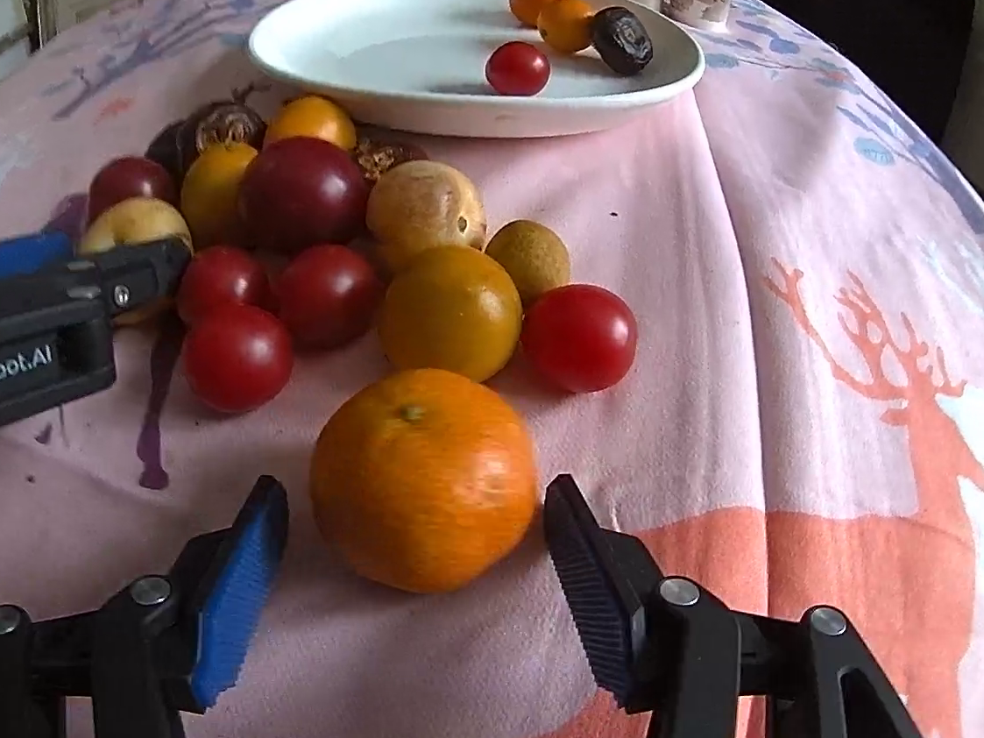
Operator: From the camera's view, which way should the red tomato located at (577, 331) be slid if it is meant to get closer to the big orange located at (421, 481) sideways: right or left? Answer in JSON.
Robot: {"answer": "left"}
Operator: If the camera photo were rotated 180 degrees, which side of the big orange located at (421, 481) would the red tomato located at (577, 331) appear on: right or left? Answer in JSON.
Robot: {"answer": "left"}
